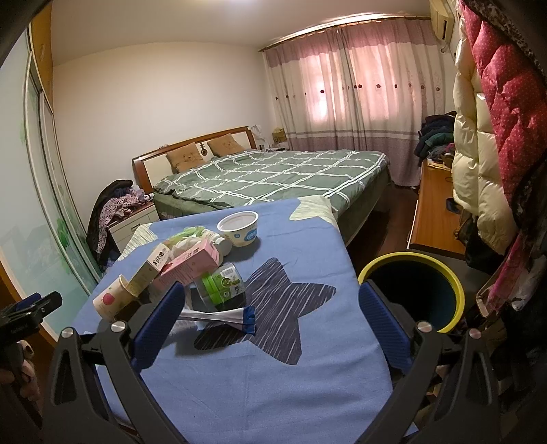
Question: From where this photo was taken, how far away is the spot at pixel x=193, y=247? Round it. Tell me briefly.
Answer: Around 0.4 m.

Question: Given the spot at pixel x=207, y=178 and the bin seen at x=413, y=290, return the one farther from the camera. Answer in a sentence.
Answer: I think the spot at pixel x=207, y=178.

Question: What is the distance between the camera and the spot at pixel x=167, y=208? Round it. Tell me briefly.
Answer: Approximately 1.9 m.

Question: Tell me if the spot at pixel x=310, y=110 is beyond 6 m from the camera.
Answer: Nope.

